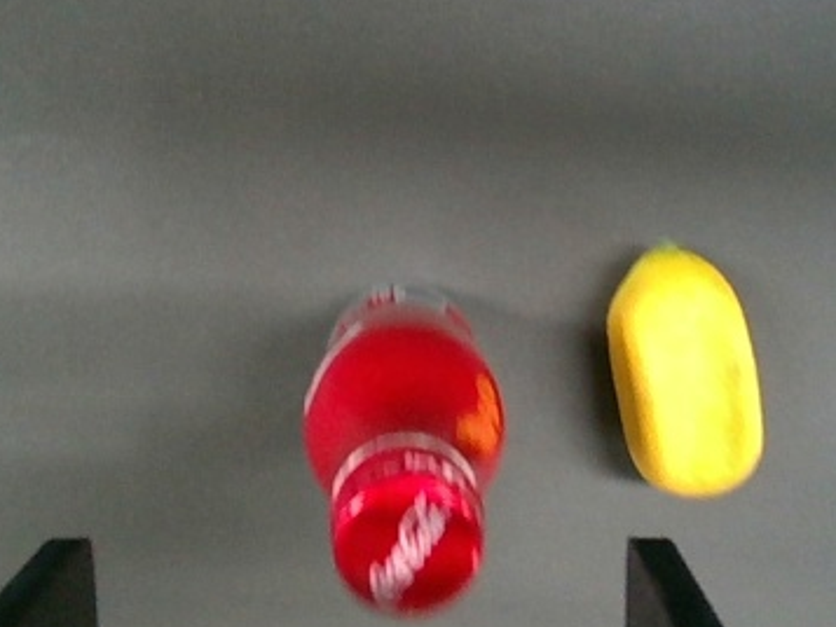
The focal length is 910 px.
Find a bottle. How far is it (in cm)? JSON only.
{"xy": [403, 478], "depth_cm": 16.2}
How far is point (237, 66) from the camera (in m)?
0.327
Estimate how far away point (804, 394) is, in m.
0.341
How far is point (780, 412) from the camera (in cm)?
34.1
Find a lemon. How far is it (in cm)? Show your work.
Pixel: (682, 373)
Edge pixels: (664, 244), (706, 497)
Apparent size = sqrt((706 - 664)^2 + (497 - 244)^2) = 256 px
Real size: about 8.7 cm
Depth = focal length * real size / apparent size = 910 * 8.7 / 256 = 30.9 cm
